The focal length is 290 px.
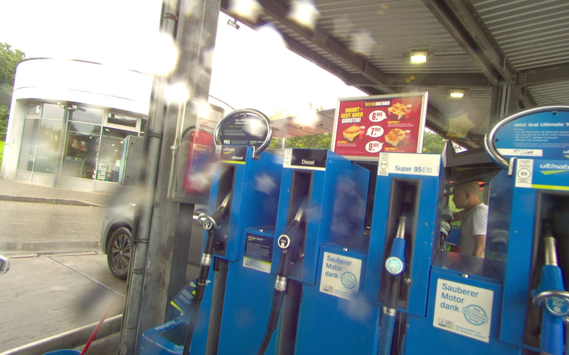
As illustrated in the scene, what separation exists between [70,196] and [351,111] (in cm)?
1196

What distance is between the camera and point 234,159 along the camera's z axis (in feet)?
4.59

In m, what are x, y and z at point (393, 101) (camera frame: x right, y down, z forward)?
(0.45, -0.34, 1.22)

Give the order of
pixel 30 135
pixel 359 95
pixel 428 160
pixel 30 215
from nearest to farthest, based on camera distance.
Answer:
1. pixel 428 160
2. pixel 359 95
3. pixel 30 215
4. pixel 30 135

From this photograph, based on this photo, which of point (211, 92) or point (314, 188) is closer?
point (314, 188)

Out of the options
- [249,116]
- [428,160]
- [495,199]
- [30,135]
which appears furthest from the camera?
[30,135]

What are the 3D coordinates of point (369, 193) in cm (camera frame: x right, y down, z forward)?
(48, 5, 166)

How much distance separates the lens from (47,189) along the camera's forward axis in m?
11.2

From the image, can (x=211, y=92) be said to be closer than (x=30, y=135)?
Yes

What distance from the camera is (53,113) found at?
15.7 meters

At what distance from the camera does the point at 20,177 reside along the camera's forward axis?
13.6m

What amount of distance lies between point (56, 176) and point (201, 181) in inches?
567

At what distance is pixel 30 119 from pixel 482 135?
2139cm

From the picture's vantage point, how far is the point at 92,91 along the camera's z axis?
41.5 ft

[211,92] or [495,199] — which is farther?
[211,92]

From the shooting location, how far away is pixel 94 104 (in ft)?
41.5

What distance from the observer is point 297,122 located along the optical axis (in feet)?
45.1

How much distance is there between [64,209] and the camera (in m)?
8.62

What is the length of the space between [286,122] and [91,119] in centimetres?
1087

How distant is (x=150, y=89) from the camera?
83.9 inches

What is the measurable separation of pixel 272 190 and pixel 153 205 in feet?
8.69

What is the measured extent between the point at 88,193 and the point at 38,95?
4.87m

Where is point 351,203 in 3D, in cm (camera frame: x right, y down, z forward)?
(32, 8, 143)
